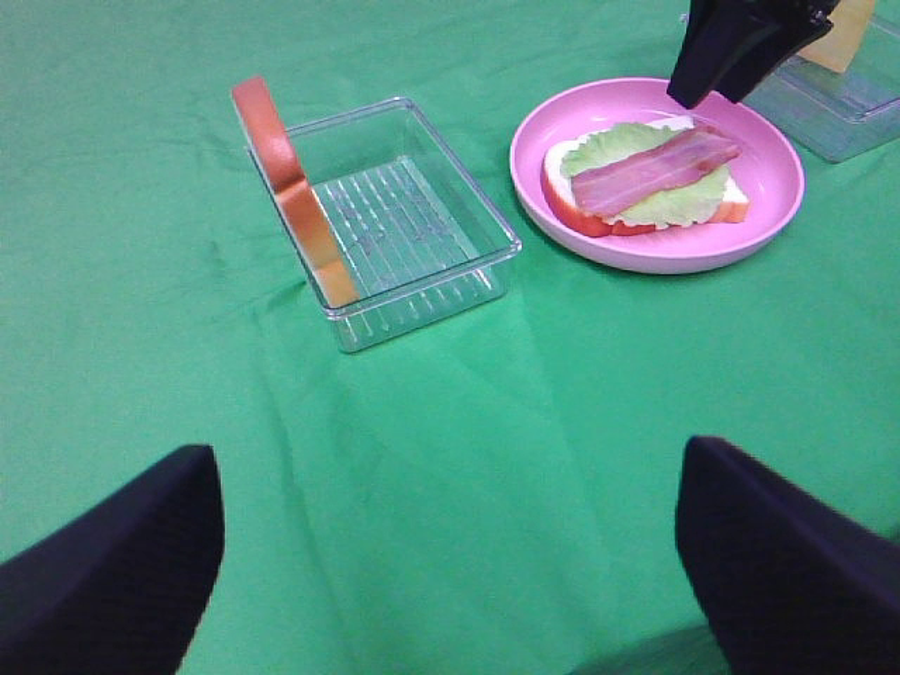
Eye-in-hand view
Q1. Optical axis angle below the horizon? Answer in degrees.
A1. 52°.

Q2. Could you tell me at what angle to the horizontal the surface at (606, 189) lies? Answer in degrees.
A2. 17°.

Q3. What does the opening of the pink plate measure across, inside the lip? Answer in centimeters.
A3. 19 centimetres.

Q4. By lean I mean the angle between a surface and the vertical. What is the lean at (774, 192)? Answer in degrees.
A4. 50°.

